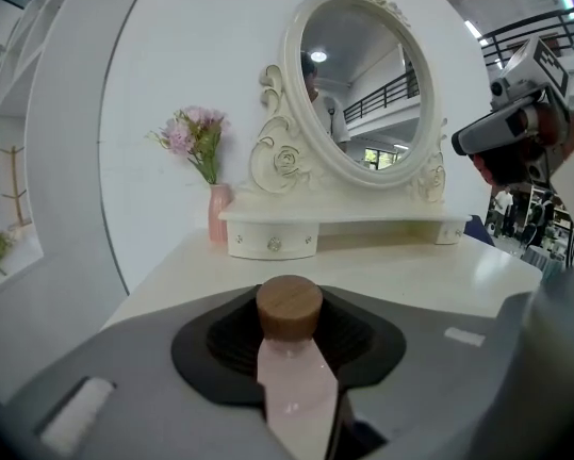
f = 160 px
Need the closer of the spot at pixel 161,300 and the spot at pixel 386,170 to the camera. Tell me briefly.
Should be the spot at pixel 161,300.
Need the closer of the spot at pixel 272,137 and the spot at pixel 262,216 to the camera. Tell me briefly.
Should be the spot at pixel 262,216.
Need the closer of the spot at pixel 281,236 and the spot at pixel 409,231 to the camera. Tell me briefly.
Should be the spot at pixel 281,236.
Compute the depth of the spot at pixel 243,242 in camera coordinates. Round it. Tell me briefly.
Somewhere near 28 cm.
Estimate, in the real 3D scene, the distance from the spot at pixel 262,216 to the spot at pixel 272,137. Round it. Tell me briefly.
Around 19 cm.
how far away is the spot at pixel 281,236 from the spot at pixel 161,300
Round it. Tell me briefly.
About 21 cm, straight-line.
